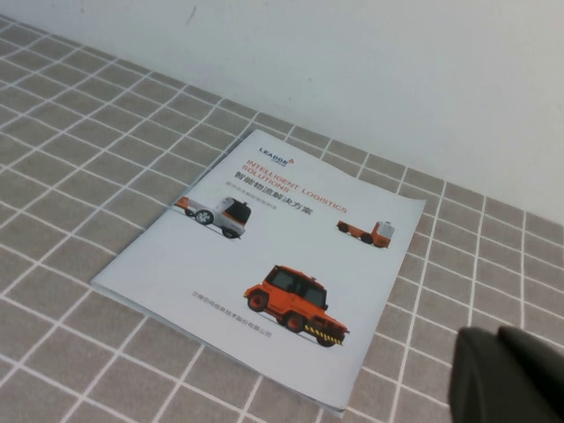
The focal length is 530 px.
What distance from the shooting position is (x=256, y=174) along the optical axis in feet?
1.893

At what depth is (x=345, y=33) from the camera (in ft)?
1.941

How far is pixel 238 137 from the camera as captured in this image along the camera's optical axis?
63.1 centimetres

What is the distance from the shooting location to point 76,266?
0.431m

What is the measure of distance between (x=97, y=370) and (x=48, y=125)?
302mm

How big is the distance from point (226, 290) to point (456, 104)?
34.3cm

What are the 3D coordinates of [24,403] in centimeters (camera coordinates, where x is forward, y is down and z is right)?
(34.1, 11.4, -16.2)

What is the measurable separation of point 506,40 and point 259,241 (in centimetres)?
31.9

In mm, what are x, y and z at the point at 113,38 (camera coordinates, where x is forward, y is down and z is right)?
(694, -238, -215)

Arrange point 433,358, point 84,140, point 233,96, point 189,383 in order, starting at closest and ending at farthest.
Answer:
point 189,383 → point 433,358 → point 84,140 → point 233,96

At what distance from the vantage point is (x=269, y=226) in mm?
520

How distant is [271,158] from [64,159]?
21.7 centimetres

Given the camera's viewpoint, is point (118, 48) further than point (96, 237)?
Yes

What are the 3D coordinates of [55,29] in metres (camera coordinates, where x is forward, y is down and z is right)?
(0.712, -0.256, -0.297)

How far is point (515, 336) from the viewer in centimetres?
10.9

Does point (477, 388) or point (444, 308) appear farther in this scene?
point (444, 308)

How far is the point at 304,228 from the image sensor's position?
53.0 centimetres

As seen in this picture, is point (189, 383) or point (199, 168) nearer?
point (189, 383)

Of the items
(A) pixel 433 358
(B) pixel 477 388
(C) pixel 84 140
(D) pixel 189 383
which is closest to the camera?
(B) pixel 477 388

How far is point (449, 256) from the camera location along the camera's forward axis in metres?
0.554

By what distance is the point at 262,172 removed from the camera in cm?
58.3

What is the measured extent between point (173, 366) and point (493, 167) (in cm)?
44.5

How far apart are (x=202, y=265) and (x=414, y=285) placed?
0.663ft
